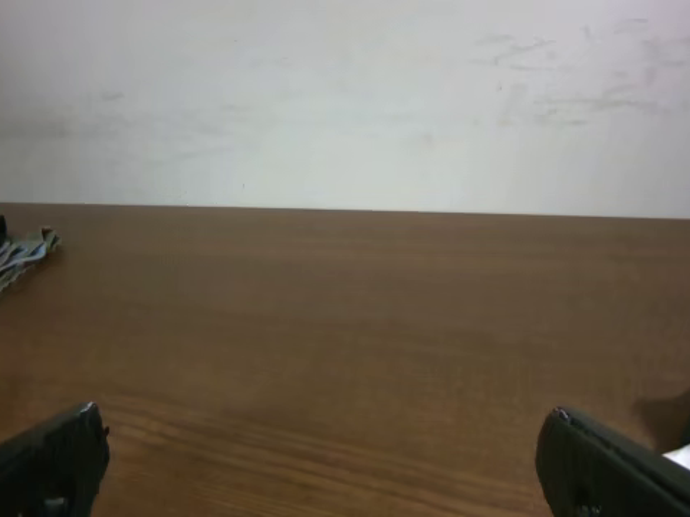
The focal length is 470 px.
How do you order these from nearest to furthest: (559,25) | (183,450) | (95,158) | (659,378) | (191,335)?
(183,450), (659,378), (191,335), (559,25), (95,158)

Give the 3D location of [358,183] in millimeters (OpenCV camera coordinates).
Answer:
(18, -102, 636)

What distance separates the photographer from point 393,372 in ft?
1.198

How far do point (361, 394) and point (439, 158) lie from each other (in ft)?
1.156

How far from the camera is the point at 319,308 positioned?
451 mm

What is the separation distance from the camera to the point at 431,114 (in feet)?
1.873

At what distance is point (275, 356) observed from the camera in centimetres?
39.2

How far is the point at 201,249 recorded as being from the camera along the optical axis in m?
0.584

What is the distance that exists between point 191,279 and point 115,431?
215mm

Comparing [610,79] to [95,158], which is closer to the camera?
[610,79]

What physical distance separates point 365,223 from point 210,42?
0.309 metres

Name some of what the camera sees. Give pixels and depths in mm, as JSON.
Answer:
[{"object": "pale wall", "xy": [327, 99], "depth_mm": 592}]

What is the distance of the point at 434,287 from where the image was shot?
468 mm

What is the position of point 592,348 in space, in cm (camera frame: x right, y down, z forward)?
(19.4, 7.1, 37.4)

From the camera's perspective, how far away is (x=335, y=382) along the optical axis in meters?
0.359

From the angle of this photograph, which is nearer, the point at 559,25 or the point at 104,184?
the point at 559,25

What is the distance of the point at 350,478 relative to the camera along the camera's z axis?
28.6 centimetres

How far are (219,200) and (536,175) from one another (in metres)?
0.444
